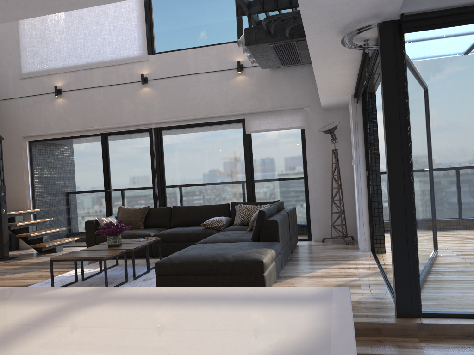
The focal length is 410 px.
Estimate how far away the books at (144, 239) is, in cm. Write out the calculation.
Edge pixels: (132, 241), (158, 237)
Actual size ≈ 33.4 cm
Apparent size = sqrt((158 - 132)^2 + (241 - 237)^2) = 26 px
Depth = focal length * actual size / apparent size = 410 * 33.4 / 26 = 526.7 cm
